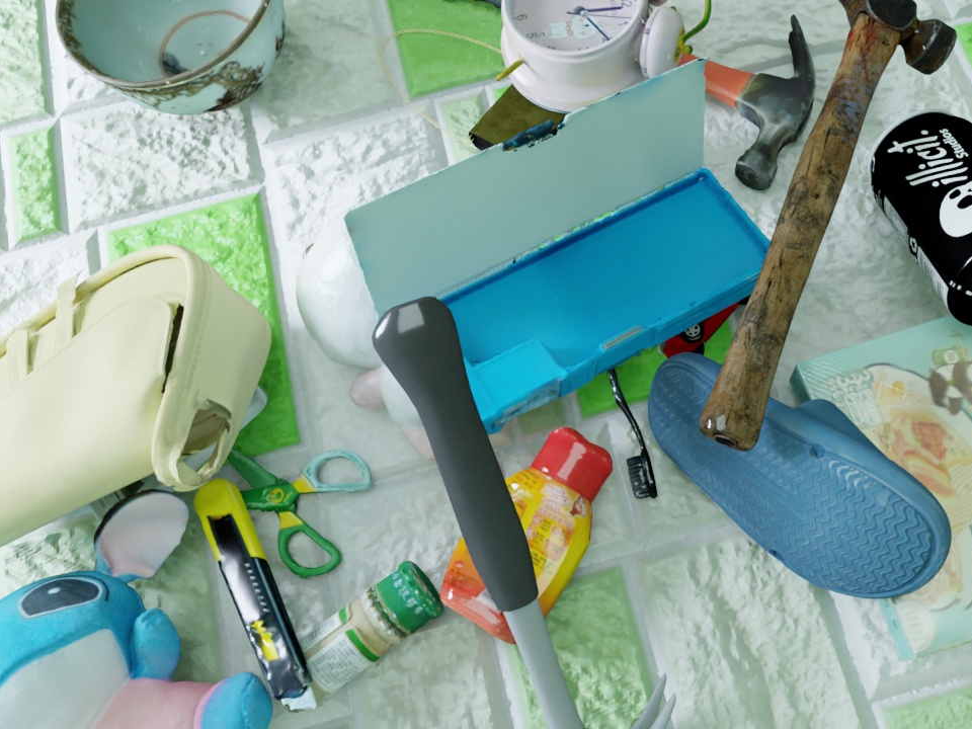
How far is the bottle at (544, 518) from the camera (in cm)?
58.9
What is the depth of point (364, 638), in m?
0.556
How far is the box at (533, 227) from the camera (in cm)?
54.8
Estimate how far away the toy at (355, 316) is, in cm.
61.8
